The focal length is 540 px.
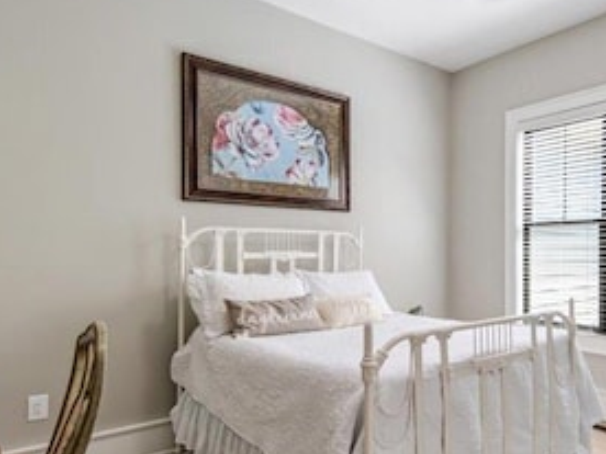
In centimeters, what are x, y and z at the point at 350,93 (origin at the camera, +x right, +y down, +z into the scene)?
(41, -101, 419)

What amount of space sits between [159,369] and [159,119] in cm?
146

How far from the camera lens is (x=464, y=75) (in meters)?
4.67

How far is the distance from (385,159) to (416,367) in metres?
2.84

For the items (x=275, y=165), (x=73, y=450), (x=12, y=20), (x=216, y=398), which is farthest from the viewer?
(x=275, y=165)

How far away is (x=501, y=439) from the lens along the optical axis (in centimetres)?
197

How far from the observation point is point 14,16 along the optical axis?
317 centimetres

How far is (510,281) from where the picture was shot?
4102 mm

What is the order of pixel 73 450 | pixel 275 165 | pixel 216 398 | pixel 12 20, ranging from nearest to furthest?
pixel 73 450
pixel 216 398
pixel 12 20
pixel 275 165

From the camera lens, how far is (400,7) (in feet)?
12.0

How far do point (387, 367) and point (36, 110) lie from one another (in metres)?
2.33

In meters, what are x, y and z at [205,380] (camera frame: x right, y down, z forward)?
(-0.44, 0.77, 2.84)

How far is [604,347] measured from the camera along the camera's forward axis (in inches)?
132

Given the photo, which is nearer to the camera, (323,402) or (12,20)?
(323,402)

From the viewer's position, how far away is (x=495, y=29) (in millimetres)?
3854

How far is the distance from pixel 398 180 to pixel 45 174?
2.41m

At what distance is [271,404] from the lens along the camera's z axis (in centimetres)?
216

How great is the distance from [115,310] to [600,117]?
11.0ft

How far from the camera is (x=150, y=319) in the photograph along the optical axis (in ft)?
11.2

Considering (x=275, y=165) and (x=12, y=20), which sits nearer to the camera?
(x=12, y=20)

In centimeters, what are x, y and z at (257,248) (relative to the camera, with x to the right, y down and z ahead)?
(-24, 16, 375)

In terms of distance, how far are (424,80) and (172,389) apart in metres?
3.13

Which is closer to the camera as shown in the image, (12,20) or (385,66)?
(12,20)
